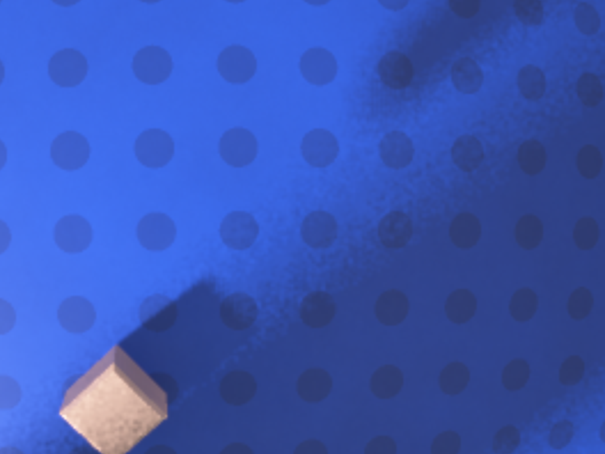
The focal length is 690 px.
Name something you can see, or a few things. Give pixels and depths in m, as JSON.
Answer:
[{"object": "block", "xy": [113, 404], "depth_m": 0.173}]

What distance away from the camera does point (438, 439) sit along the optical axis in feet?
0.720

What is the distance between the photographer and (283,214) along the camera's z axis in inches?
7.86

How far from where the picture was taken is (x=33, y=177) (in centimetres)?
18.2

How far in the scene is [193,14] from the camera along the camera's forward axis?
188 millimetres

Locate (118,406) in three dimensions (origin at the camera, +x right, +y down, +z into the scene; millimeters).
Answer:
(-49, 48, 173)

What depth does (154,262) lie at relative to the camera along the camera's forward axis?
19.3 cm

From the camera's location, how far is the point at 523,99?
213mm

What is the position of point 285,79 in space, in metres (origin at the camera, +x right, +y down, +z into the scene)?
(-0.004, -0.042, 0.196)

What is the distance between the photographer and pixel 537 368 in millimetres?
225

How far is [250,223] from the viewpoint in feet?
0.649
